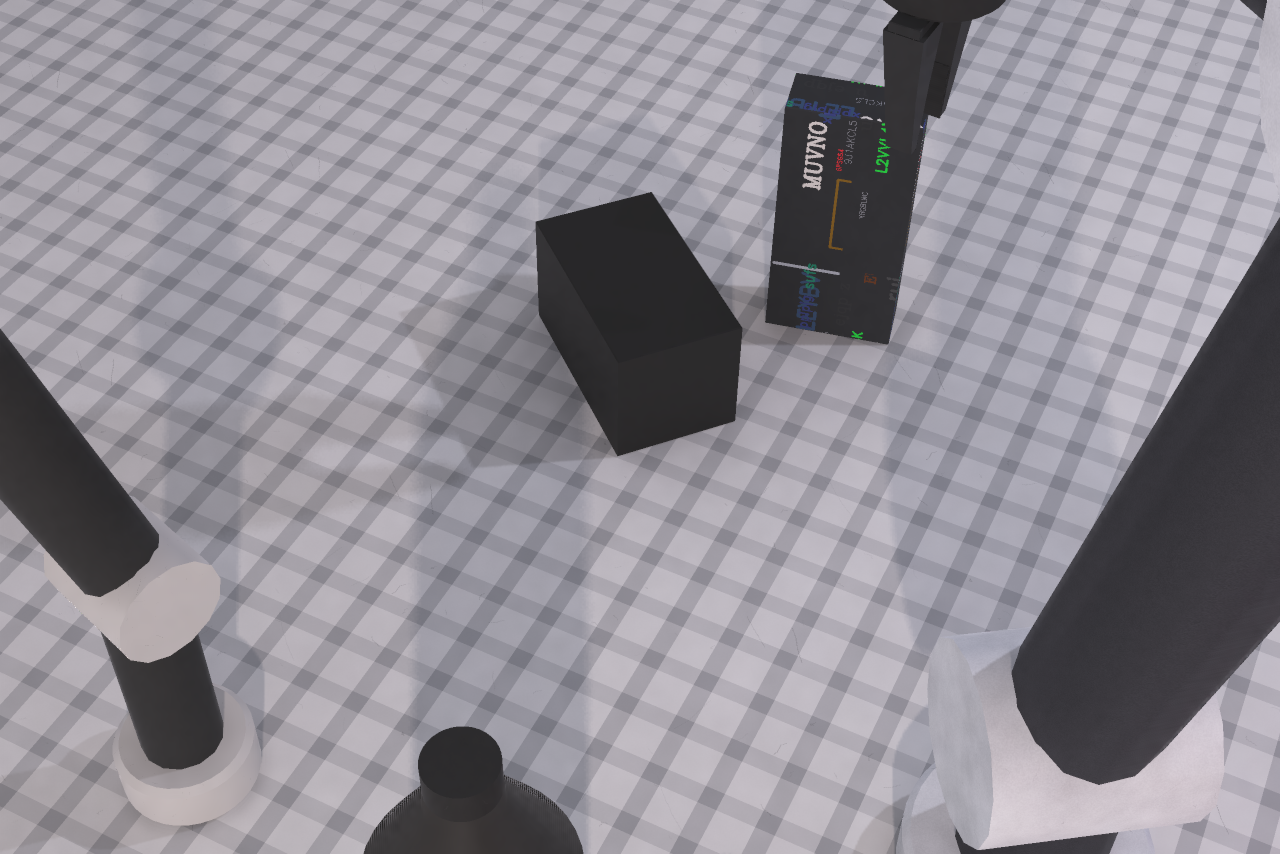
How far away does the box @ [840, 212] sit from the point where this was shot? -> Approx. 114.3cm.
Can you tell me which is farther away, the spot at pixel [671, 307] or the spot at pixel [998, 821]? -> The spot at pixel [671, 307].
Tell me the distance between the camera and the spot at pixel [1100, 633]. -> Approx. 68.3cm.
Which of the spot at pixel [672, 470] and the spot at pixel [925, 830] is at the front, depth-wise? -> The spot at pixel [925, 830].
